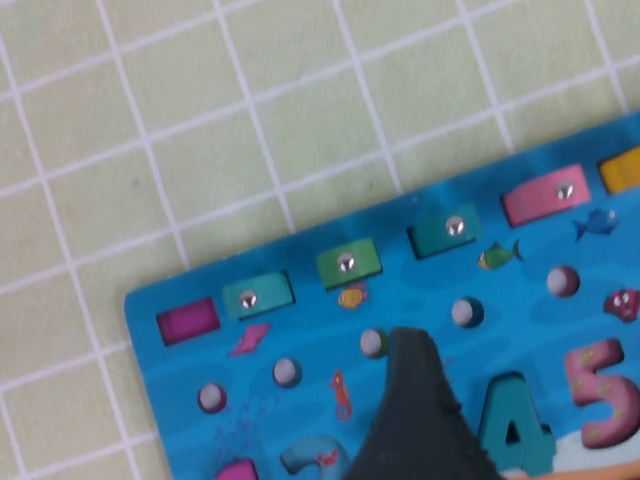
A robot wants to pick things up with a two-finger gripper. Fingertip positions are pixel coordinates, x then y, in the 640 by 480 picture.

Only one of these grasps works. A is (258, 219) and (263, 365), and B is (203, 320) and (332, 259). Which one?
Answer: A

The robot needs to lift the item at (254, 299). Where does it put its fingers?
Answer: [[251, 247], [273, 334]]

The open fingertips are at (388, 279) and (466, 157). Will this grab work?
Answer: No

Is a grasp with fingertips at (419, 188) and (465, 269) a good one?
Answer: Yes

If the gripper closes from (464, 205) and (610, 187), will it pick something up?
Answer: No

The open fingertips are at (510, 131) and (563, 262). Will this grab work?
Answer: Yes

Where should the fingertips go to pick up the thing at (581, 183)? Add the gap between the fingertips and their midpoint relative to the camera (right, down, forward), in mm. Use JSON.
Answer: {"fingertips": [[523, 150], [557, 239]], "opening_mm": 36, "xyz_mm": [83, -20, 233]}

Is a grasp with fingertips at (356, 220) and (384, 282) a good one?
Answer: Yes

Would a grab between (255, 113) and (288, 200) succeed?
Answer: No

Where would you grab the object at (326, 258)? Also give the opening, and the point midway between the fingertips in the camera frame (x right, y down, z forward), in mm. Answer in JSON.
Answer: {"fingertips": [[332, 218], [367, 304]], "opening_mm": 37, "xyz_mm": [11, 6, 238]}

